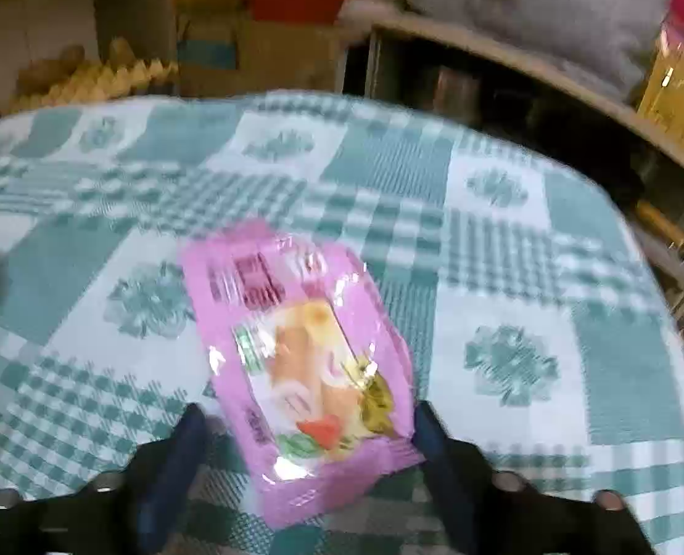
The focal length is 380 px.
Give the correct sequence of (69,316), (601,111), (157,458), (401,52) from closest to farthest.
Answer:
(157,458) → (69,316) → (601,111) → (401,52)

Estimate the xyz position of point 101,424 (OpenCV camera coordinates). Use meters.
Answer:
(-0.086, 0.052, 0.109)

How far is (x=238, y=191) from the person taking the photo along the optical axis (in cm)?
21.7

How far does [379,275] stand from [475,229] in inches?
3.12

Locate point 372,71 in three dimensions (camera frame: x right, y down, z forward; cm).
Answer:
(6.0, -36.4, 60.0)

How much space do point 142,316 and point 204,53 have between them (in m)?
0.626

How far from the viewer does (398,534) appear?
0.328ft

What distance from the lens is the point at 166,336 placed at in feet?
0.462

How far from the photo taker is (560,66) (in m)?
0.503

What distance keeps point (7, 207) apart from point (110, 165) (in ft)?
0.286

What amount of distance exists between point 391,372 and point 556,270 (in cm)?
14.2

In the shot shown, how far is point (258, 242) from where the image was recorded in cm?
16.9

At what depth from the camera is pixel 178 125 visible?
0.866ft

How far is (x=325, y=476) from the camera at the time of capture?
0.100m

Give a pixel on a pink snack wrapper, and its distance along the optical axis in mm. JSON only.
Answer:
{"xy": [299, 358], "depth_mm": 128}

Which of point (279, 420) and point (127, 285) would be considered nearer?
point (279, 420)

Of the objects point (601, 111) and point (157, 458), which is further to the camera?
point (601, 111)

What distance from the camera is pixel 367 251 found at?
19.2cm
